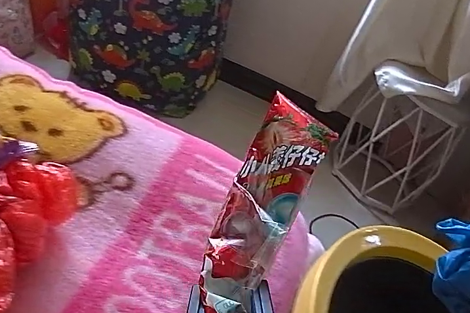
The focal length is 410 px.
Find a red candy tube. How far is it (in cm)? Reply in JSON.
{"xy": [292, 142], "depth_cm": 11.3}
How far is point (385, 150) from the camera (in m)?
1.386
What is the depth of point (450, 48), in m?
1.027
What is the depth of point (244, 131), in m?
1.375
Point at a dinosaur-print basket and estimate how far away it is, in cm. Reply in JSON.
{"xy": [143, 48], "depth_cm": 109.2}
